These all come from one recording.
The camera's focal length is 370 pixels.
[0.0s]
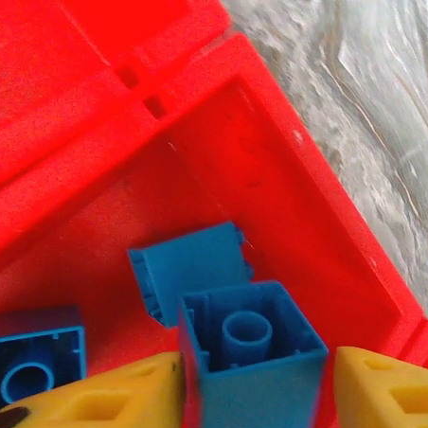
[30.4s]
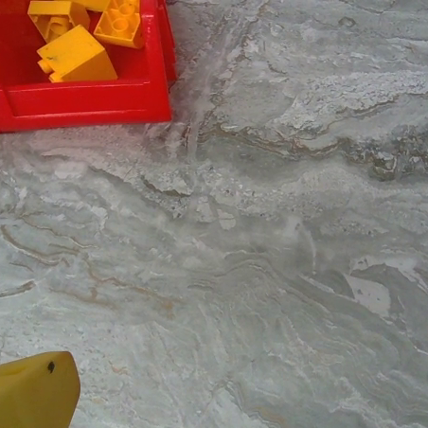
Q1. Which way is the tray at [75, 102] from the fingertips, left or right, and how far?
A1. 12.1 centimetres to the left

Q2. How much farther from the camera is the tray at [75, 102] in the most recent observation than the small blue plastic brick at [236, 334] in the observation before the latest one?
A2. 14.7 centimetres

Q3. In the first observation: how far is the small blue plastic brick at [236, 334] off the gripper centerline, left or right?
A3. 0.6 centimetres to the left

